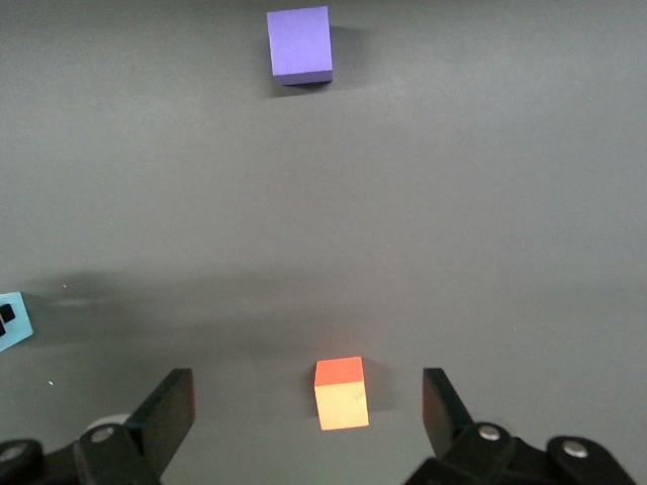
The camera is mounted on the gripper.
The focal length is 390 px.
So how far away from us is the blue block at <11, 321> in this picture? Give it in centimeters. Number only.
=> 50.6
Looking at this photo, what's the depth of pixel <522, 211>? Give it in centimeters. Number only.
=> 47.8
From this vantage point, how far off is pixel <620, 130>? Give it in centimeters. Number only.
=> 45.3
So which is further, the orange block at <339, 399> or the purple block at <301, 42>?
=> orange block
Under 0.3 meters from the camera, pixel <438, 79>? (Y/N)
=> N.
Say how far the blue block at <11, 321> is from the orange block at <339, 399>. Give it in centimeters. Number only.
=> 43.7
